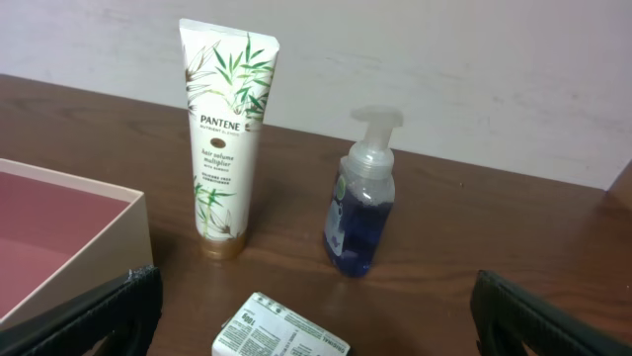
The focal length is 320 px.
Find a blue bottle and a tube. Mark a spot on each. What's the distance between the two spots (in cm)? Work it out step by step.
Blue bottle: at (362, 198), depth ≈ 28.4 cm
Tube: at (229, 54), depth ≈ 23.8 cm
Difference across the image ≈ 15.3 cm
Depth difference = 28.4 - 23.8 = 4.6 cm
Straight-line distance = sqrt(difference across the image^2 + depth difference^2) = sqrt(15.3^2 + 4.6^2) = 16.0 cm
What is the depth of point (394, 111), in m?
0.584
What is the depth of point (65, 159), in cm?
41.9
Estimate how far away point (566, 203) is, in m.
0.551
